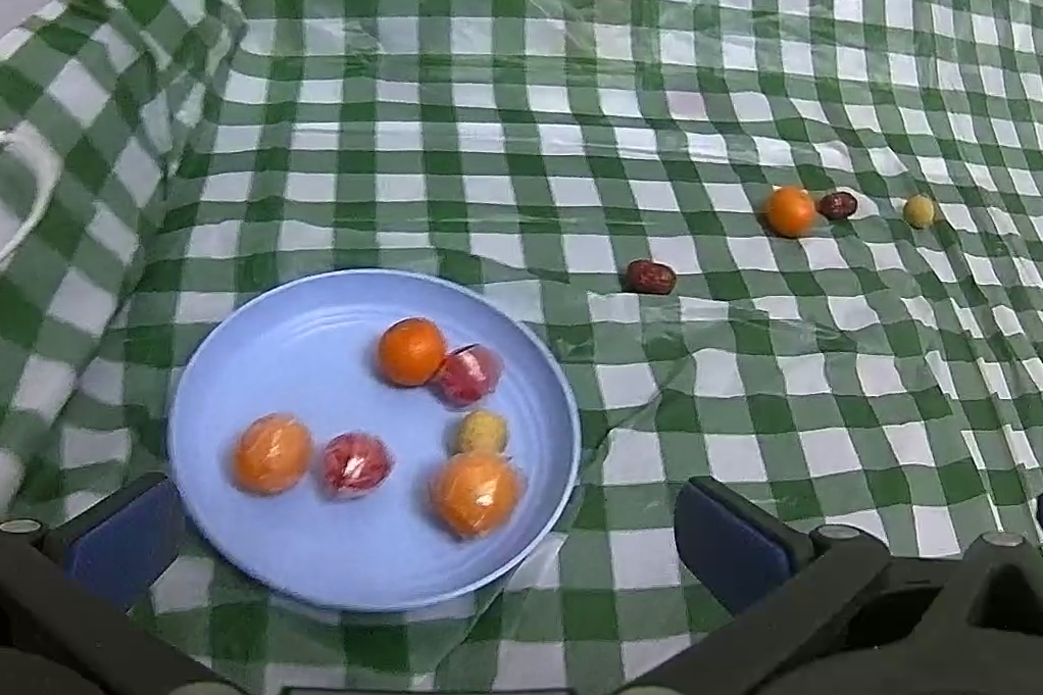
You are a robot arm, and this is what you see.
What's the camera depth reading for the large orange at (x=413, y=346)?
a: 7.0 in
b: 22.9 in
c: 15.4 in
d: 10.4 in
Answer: c
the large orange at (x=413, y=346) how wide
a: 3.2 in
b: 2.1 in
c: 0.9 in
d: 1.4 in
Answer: d
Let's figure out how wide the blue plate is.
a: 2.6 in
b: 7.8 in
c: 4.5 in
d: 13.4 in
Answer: b
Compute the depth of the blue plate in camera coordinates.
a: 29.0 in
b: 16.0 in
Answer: b
